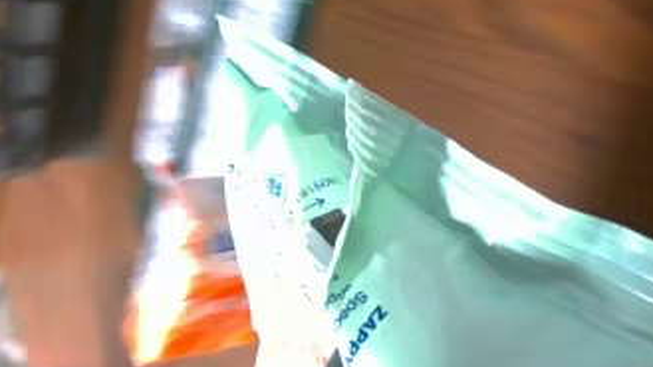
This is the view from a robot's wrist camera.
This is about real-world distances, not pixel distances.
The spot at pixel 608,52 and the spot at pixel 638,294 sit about 0.090m from each other.
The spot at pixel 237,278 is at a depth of 0.246m.
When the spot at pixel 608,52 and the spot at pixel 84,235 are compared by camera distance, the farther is the spot at pixel 84,235.
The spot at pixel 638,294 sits 0.074m from the camera.
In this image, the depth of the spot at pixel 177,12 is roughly 0.344m.
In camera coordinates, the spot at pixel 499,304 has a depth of 0.075m.
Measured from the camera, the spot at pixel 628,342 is 0.071m away.
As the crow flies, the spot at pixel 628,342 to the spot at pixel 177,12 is 0.314m.
